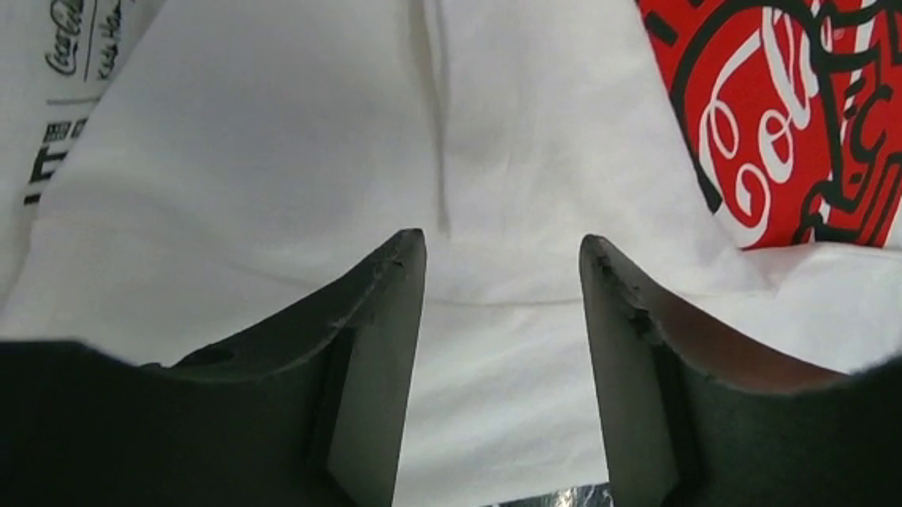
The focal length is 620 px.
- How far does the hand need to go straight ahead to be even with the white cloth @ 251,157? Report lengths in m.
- 0.017 m
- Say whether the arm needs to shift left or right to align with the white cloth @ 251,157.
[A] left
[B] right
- A
